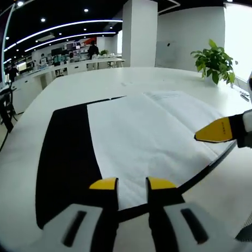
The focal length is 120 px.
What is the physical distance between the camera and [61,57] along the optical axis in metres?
3.870

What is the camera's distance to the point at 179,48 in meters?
2.296

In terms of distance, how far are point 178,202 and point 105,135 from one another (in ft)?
0.571

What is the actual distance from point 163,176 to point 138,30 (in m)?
3.047

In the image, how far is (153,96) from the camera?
1.121 ft

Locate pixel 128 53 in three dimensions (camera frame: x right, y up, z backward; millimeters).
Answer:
(45, 1792, -2436)

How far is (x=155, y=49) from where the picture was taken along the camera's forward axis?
2506mm

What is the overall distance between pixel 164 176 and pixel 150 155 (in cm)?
4.1

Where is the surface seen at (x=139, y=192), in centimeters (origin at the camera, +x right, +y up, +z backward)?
(1.5, -8.2, -12.5)

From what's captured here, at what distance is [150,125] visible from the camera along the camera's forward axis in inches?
9.05

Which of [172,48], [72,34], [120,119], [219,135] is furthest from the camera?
[72,34]

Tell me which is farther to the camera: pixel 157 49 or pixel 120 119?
pixel 157 49

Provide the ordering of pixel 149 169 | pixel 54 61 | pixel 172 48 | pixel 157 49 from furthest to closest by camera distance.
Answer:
pixel 54 61
pixel 157 49
pixel 172 48
pixel 149 169

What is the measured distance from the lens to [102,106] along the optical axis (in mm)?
311

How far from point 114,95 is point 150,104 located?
0.141 metres

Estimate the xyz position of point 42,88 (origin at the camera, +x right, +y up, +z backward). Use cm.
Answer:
(-213.2, 93.8, -223.2)

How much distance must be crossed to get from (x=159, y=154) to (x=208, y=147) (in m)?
0.099

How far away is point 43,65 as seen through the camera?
146.85 inches

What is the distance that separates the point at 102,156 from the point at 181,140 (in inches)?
5.53

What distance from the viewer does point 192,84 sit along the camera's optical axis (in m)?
0.585

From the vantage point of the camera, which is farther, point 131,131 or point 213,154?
point 131,131

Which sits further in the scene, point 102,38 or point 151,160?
point 102,38

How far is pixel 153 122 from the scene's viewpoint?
0.773 feet
